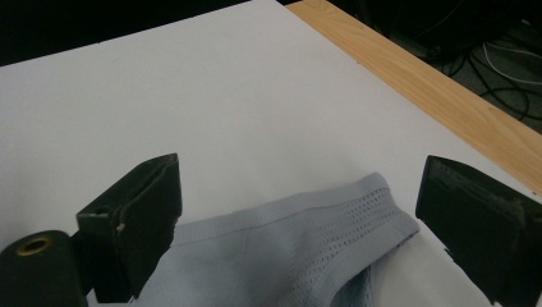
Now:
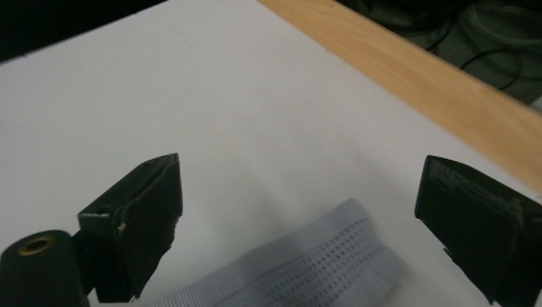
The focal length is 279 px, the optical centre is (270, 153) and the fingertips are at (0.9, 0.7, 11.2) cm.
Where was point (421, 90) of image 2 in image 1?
[436, 104]
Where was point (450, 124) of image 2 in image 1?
[459, 134]
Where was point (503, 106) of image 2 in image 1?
[506, 124]
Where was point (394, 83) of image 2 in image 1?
[413, 96]
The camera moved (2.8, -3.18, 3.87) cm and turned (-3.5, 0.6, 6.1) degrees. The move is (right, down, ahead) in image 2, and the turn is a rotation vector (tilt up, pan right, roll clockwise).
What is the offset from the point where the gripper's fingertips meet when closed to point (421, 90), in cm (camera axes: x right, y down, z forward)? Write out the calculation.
Match in image 1: (436, 104)
Lens distortion: small
With the camera's turn undone = (436, 104) rotated by (3.5, -0.6, -6.1) degrees = (427, 69)
Parallax in y = 69 - 90 = -21 px
Pixels from centre = 69 - 153 = -84 px
Depth = (focal length × move down - pixels from centre × move ahead) / parallax = (279 × (-3.18) - (-84) × 3.87) / (-21) = (-887.22 - (-325.08)) / (-21) = -562.14 / (-21) = 26.8 cm
Right of the camera = (x - centre x) × depth / focal length = (421 - 270) × 26.8 / 279 = 14.5 cm
Down from the camera = (y - centre y) × depth / focal length = (90 - 153) × 26.8 / 279 = -6.1 cm
From the fingertips = (right, down, depth) - fingertips = (14.5, -6.1, 26.8) - (0.9, 0.7, 11.2) = (13.6, -6.8, 15.6) cm
If I closed now, would that point be between the fingertips? no
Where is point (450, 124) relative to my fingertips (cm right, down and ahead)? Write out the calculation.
Match in image 1: (459, 134)
Lens distortion: small
With the camera's turn undone = (459, 134) rotated by (3.5, -0.6, -6.1) degrees = (452, 97)
Parallax in y = 97 - 124 = -27 px
Pixels from centre = 97 - 153 = -56 px
Depth = (focal length × move down - pixels from centre × move ahead) / parallax = (279 × (-3.18) - (-56) × 3.87) / (-27) = (-887.22 - (-216.72)) / (-27) = -670.5 / (-27) = 24.8 cm
Right of the camera ≈ 16.2 cm
Down from the camera ≈ -2.6 cm
From the fingertips = (right, down, depth) - fingertips = (16.2, -2.6, 24.8) - (0.9, 0.7, 11.2) = (15.3, -3.3, 13.6) cm
If I closed now, would that point be between the fingertips? no
